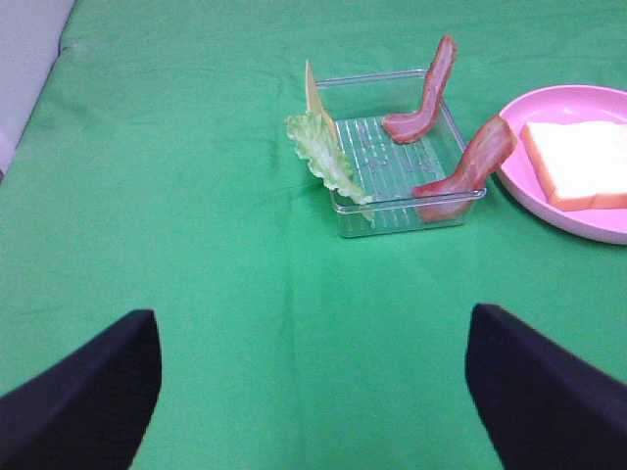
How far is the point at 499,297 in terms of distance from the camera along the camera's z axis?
15.94 inches

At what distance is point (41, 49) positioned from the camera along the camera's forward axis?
641 mm

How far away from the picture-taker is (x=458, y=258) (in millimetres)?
431

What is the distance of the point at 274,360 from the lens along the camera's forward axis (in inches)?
14.70

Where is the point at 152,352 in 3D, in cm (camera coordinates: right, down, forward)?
(-3.7, 3.3, 11.4)

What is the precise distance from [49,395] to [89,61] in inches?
26.52

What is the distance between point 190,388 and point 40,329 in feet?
0.456

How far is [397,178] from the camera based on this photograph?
0.496 metres

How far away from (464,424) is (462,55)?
1.562 ft

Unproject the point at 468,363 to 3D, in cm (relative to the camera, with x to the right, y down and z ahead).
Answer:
(3.9, 3.7, 12.0)

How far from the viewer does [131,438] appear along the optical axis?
104mm

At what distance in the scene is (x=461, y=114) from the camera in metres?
0.563

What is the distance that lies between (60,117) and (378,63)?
399mm

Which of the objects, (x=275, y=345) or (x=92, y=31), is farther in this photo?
(x=92, y=31)

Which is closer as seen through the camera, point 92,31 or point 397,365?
point 397,365

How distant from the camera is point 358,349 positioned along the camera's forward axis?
37.8cm

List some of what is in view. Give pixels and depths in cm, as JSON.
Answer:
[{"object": "green lettuce leaf", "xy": [323, 160], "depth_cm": 42.7}]

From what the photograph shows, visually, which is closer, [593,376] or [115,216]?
[593,376]
